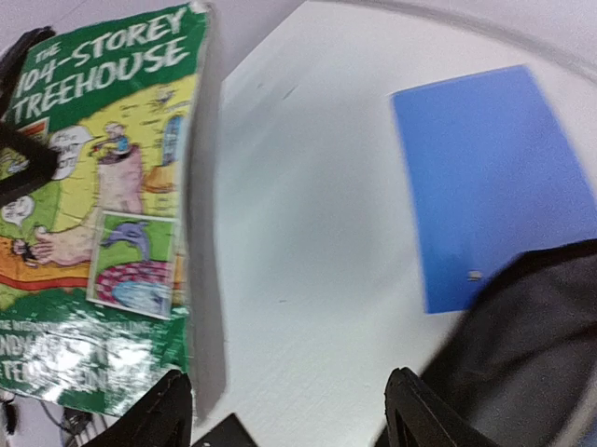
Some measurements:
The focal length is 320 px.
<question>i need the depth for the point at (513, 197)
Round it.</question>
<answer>22 centimeters</answer>
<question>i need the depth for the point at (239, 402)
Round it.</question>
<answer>27 centimeters</answer>
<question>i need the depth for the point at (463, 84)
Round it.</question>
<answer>27 centimeters</answer>
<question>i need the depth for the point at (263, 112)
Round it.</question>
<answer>40 centimeters</answer>
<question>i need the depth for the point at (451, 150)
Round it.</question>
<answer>26 centimeters</answer>
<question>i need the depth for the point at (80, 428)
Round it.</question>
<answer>35 centimeters</answer>
